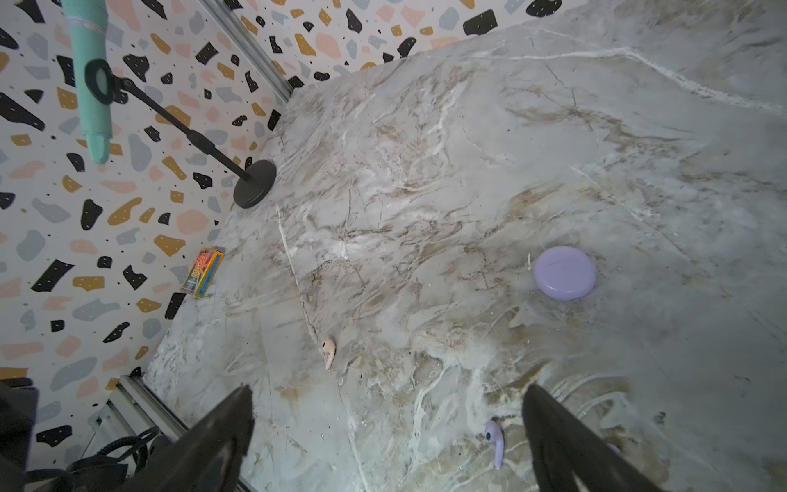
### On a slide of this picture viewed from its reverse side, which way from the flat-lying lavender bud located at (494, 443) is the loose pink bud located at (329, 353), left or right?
Right

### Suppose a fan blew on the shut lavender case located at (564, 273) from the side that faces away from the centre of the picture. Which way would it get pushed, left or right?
Left

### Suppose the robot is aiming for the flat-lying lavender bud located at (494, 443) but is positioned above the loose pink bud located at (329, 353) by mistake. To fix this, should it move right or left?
Right

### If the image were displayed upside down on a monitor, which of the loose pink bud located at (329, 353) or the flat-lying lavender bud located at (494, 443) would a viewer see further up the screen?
The flat-lying lavender bud

